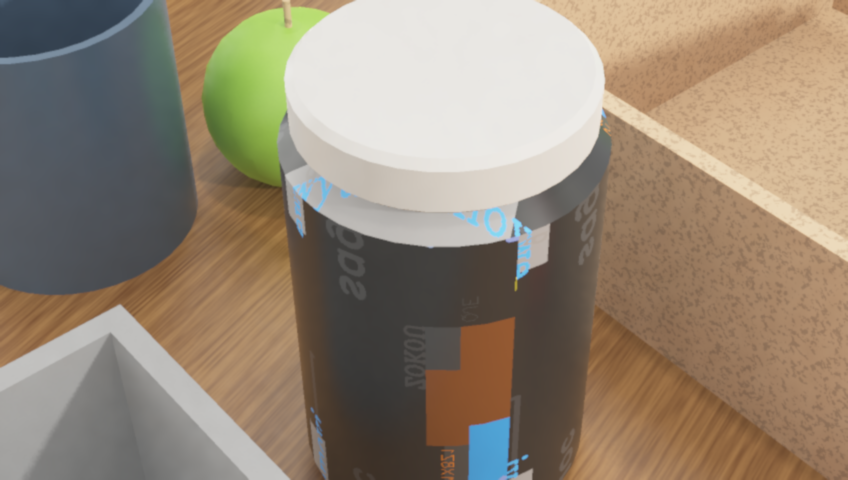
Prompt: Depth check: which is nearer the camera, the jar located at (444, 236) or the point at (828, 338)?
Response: the jar located at (444, 236)

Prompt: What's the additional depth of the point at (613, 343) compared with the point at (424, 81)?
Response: around 11.7 centimeters

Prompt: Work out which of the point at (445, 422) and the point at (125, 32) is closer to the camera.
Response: the point at (445, 422)

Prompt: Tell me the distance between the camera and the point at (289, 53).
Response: around 43.4 centimeters

